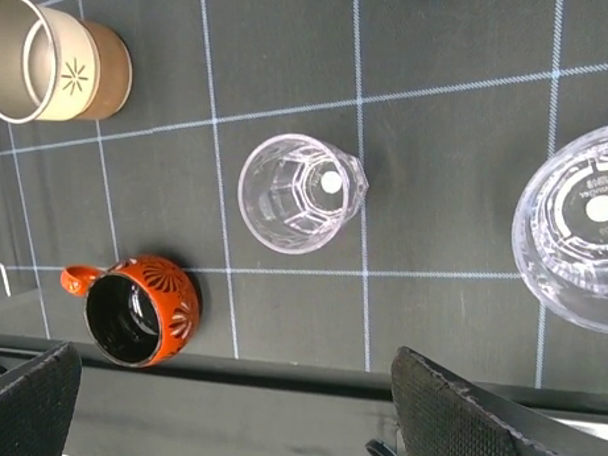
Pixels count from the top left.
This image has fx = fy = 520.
In top-left-origin pixel coordinates, is the y of the cream-coloured cup at (x=37, y=65) minus the y of the orange cup at (x=157, y=298) positive or negative?
Answer:
negative
Sweeping the cream-coloured cup at (x=37, y=65) closer to the orange cup at (x=157, y=298): fingers go on which side of the cream-coloured cup at (x=37, y=65), right or left, in the camera view?
Answer:
left
Which word wrongly describes where the cream-coloured cup at (x=37, y=65) is relative to the orange cup at (x=157, y=298), left or right?
Answer:
right
